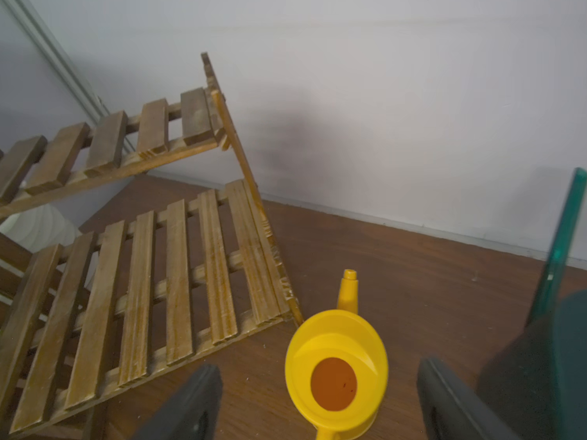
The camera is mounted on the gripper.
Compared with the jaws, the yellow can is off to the right.
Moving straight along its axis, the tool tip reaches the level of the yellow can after 10.4 cm.
